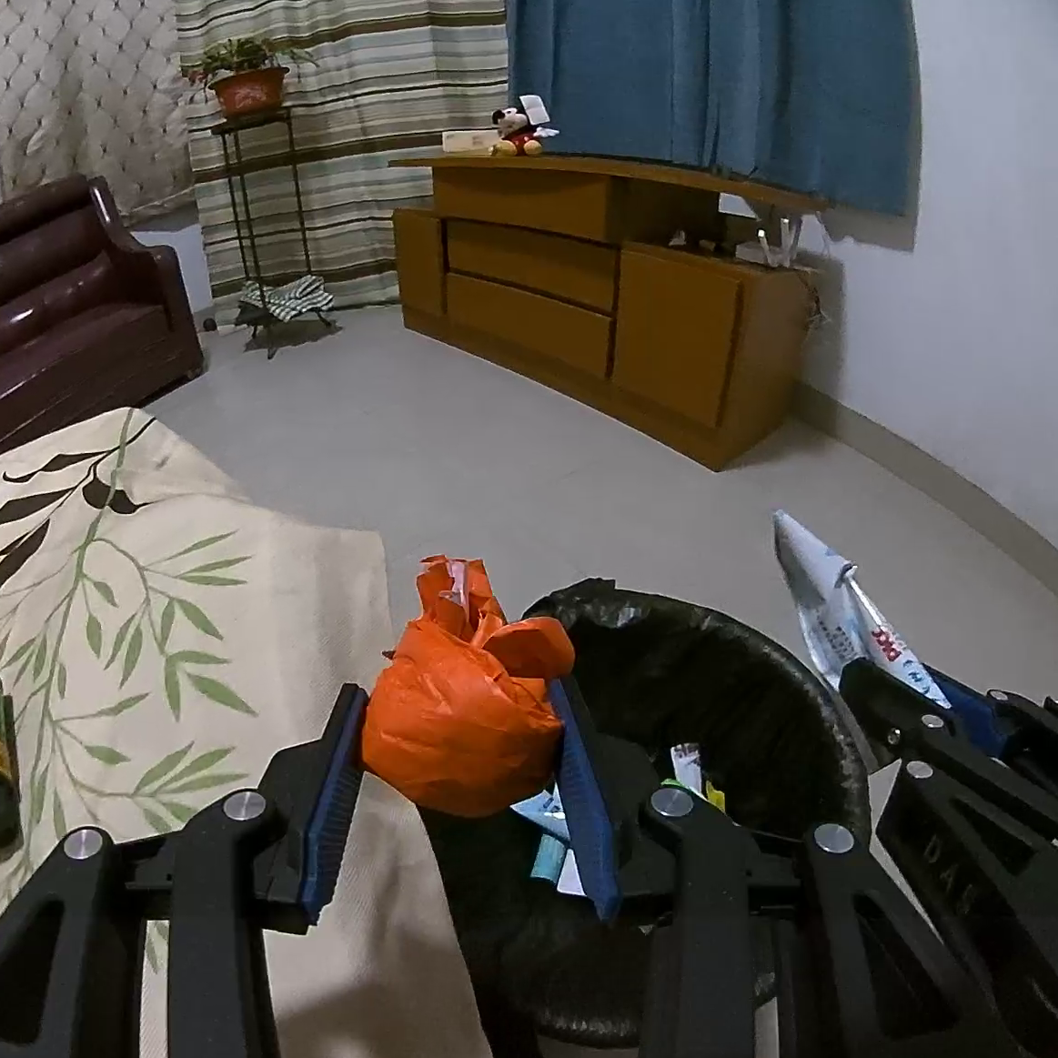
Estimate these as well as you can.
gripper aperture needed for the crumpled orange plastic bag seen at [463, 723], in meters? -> 0.034 m
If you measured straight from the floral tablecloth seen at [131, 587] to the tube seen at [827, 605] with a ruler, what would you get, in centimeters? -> 25.4 cm
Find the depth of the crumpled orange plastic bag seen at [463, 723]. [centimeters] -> 9.7 cm
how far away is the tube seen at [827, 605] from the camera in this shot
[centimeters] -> 14.9 cm
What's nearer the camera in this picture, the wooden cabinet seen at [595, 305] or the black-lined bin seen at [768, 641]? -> the black-lined bin
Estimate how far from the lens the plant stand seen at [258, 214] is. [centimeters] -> 180.8 cm
